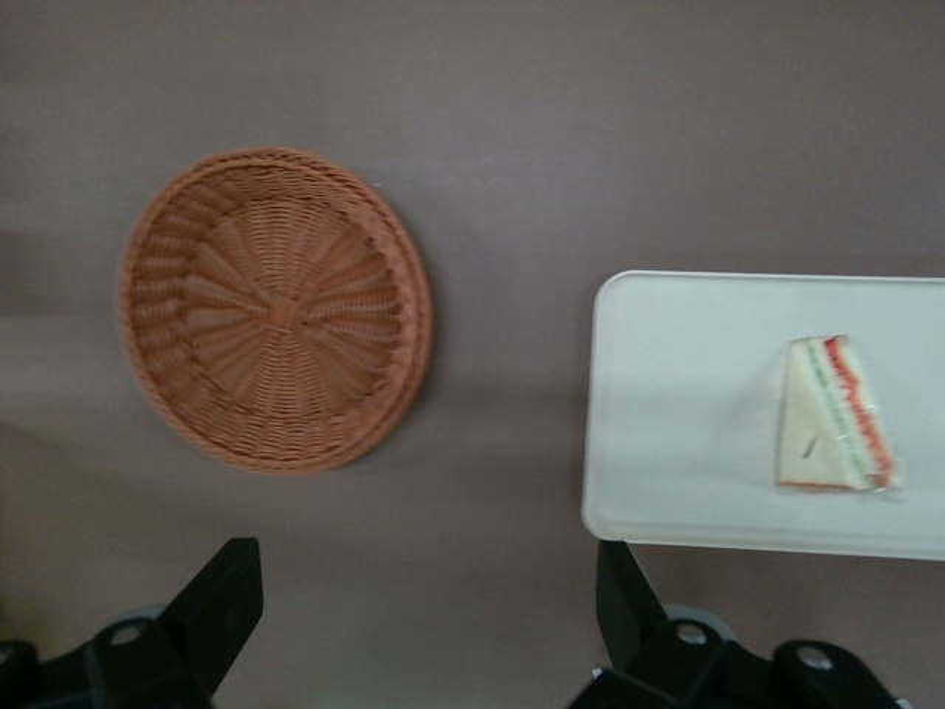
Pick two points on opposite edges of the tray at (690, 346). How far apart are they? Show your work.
Actual size ≈ 26.5 cm
Opposite edges: (763, 548), (770, 275)
Size in the image = √((770 − 763)² + (548 − 275)²) = 273 px
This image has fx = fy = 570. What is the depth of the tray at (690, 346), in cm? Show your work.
Distance from the camera = focal length × actual size ÷ size in the image = 570 × 26.5 ÷ 273 = 55.3 cm
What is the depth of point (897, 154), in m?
0.493
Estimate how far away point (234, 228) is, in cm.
54.0
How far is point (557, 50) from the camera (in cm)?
50.3
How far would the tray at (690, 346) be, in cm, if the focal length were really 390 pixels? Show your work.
Distance from the camera = focal length × actual size ÷ size in the image = 390 × 26.5 ÷ 273 = 37.9 cm
